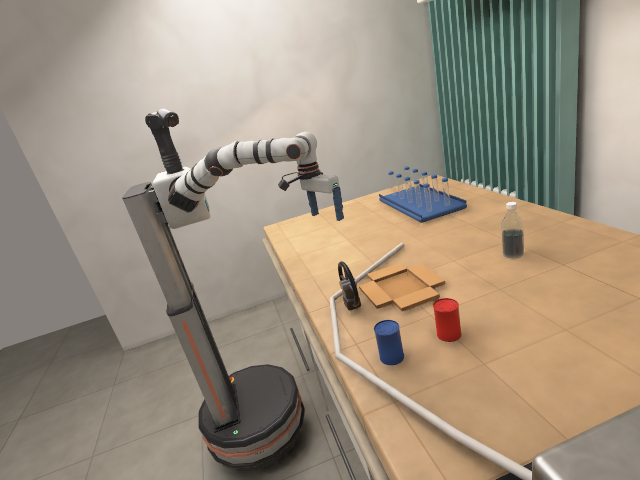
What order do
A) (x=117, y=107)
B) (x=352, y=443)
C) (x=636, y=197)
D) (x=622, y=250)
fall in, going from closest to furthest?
(x=622, y=250) → (x=352, y=443) → (x=636, y=197) → (x=117, y=107)

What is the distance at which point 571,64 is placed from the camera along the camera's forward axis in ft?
6.646

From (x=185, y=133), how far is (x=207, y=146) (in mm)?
163

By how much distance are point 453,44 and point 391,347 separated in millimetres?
2418

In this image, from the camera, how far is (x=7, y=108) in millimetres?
2354

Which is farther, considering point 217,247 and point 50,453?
point 217,247

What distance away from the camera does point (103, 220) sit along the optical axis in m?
2.698

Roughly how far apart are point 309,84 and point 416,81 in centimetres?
84.9

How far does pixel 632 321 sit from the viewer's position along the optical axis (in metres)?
1.009

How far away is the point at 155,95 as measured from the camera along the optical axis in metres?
2.551

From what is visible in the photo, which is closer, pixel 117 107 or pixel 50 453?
pixel 50 453

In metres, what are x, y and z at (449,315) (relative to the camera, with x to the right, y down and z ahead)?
(0.347, 0.202, 1.054)

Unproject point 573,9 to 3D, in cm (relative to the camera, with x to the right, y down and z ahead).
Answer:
(124.5, -113.2, 193.2)

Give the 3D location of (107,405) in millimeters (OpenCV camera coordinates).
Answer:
(-1346, 1048, 2491)

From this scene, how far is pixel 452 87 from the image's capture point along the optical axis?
2862 millimetres

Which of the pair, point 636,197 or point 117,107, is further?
point 117,107

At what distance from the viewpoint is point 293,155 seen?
1.069 m

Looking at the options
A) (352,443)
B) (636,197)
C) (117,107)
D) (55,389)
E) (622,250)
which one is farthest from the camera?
(55,389)

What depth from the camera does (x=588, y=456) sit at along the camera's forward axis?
1.903ft

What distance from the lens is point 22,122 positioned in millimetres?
2397

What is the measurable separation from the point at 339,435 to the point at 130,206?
4.622ft

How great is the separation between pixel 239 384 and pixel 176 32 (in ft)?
7.072

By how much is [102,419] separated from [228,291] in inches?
45.82
